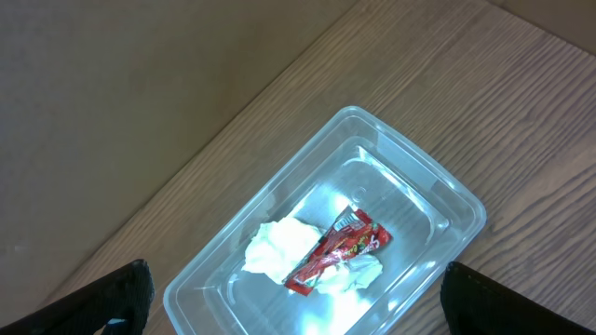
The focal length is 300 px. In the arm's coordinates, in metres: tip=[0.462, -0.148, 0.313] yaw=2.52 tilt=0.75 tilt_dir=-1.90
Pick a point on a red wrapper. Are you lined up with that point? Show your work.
Red wrapper: pixel (357, 235)
Where the gripper would land if lowered straight down: (357, 260)
Error right in the image ≈ 0.001 m
Error up in the image ≈ 0.028 m
Image right, in the arm's axes = (cos(yaw), sin(yaw)) = (cos(2.52), sin(2.52)) = (-0.813, 0.582)
Image up, in the arm's axes = (-sin(yaw), cos(yaw)) = (-0.582, -0.813)
Move = error right · image right + error up · image up = 0.001 · (-0.813, 0.582) + 0.028 · (-0.582, -0.813) = (-0.017, -0.022) m
New position = tip + move = (0.462, -0.148) + (-0.017, -0.022) = (0.445, -0.170) m
Distance to move = √((-0.017)² + (-0.022)²) = 0.028 m
Lined up (within 0.02 m)? 0.028 ≥ 0.02, so no
